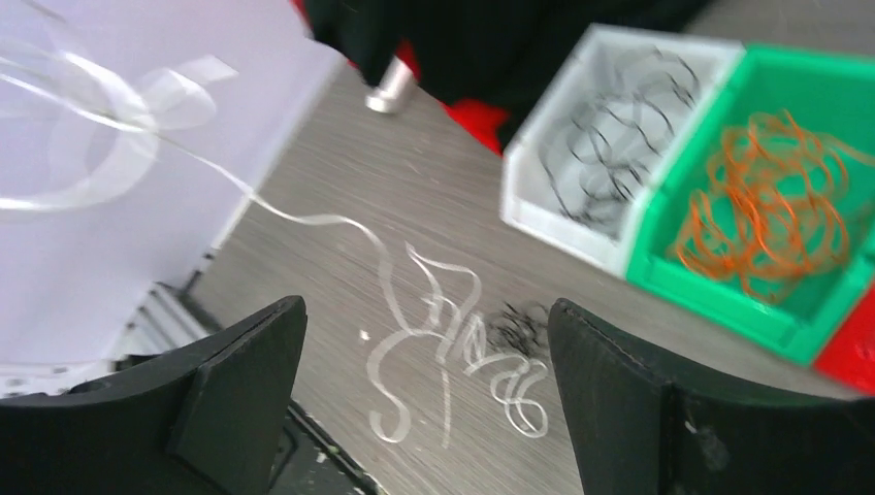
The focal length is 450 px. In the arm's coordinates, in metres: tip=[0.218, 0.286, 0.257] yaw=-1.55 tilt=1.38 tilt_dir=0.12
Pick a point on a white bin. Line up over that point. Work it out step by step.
White bin: pixel (639, 77)
Spot straight below the gripper: (579, 408)
Error right in the picture ≈ 0.100 m
Error up in the picture ≈ 0.250 m
Picture right, in the arm's axes = (cos(yaw), sin(yaw)) = (cos(-1.55), sin(-1.55)) = (0.021, -1.000)
Picture up, in the arm's axes = (-sin(yaw), cos(yaw)) = (1.000, 0.021)
Move = error right · picture right + error up · picture up = 0.100 · (0.021, -1.000) + 0.250 · (1.000, 0.021) = (0.252, -0.095) m
Target = tip + move = (0.218, 0.286) + (0.252, -0.095) = (0.470, 0.191) m
Length of the move = √(0.252² + (-0.095)²) = 0.269 m
Lined up to begin with (within 0.02 m)? 0.269 ≥ 0.02, so no
